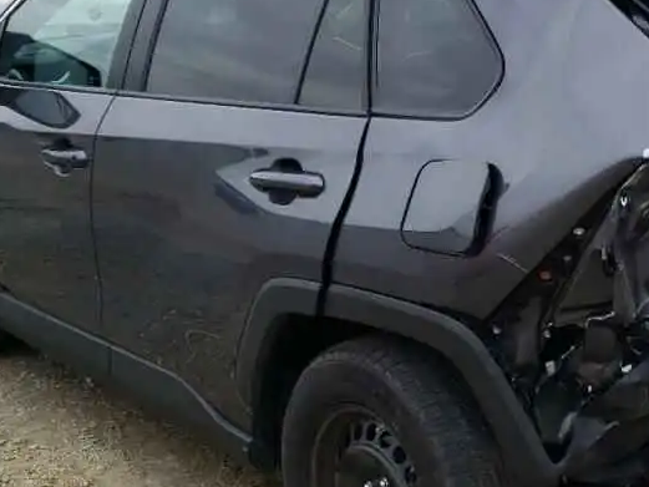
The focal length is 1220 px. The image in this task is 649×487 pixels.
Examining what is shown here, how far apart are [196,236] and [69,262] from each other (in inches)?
31.9

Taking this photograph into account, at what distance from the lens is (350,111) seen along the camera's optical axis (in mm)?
3020

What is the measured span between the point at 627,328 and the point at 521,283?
24 centimetres

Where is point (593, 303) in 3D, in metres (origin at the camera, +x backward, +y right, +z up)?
(-2.47, 0.55, -0.12)

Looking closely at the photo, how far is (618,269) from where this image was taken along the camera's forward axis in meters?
2.42

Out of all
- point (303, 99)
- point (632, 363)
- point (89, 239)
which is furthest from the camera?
point (89, 239)

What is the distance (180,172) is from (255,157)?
312mm

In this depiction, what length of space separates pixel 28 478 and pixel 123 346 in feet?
2.17

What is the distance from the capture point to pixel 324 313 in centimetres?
297

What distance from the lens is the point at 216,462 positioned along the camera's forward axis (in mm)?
4248

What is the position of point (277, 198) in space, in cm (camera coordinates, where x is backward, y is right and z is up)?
(-310, -11, 11)

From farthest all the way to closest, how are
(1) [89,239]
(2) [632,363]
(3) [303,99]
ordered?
1. (1) [89,239]
2. (3) [303,99]
3. (2) [632,363]

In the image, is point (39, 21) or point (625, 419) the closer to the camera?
point (625, 419)

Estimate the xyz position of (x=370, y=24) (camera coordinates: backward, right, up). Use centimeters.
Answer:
(-306, 12, 54)

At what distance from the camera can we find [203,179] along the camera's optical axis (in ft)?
10.9

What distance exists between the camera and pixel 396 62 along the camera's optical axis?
2.96m

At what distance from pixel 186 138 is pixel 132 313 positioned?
0.64 metres

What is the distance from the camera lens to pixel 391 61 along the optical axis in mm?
2972

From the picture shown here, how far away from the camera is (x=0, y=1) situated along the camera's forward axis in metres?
10.1

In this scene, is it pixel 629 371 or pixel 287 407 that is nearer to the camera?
pixel 629 371

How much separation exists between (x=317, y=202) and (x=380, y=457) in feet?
2.08

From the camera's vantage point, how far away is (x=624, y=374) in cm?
248

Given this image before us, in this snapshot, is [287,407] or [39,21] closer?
[287,407]
